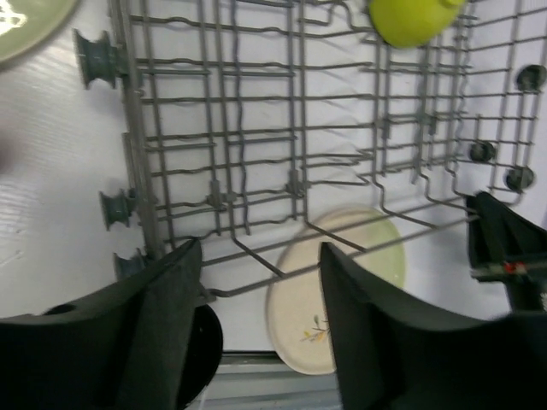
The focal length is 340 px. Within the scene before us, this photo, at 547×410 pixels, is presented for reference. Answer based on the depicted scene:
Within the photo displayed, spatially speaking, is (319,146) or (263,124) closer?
(263,124)

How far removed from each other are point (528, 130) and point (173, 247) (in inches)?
23.96

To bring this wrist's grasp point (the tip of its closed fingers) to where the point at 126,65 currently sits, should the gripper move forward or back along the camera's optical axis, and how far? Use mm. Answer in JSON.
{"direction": "forward", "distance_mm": 26}

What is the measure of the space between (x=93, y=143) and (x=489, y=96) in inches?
20.31

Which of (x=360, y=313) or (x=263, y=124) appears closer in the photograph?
(x=360, y=313)

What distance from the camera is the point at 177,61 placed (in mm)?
264

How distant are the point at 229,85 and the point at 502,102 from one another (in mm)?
448

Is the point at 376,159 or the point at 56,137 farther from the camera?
the point at 376,159

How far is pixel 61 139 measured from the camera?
23.9cm

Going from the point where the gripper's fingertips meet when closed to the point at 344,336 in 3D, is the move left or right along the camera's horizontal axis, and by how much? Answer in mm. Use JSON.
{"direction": "right", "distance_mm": 27}

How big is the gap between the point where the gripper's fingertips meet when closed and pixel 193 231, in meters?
0.168

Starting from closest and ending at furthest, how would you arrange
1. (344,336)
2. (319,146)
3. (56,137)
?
1. (344,336)
2. (56,137)
3. (319,146)

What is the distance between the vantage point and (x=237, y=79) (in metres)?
0.293

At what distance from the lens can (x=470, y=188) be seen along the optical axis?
511mm

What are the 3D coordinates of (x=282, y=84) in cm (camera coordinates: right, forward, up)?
(1.0, 31.7, 11.6)

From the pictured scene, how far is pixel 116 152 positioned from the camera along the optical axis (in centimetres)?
25.9

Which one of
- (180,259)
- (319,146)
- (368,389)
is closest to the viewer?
(368,389)

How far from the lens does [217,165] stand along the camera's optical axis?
0.989 feet

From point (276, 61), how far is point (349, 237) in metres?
0.211

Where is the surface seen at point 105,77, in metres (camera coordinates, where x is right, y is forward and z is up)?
(-0.088, 0.176, 0.069)

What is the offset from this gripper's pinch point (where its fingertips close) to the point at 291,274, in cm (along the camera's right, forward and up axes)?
(2.7, 20.4, -5.4)

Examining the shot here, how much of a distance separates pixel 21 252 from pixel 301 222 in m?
0.246

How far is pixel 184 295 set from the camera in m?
0.122

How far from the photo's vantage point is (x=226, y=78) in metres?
0.289

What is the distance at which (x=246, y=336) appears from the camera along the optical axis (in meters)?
0.357

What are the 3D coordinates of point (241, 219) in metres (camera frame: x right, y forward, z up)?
(-0.030, 0.326, -0.012)

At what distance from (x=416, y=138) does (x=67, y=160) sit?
1.261 ft
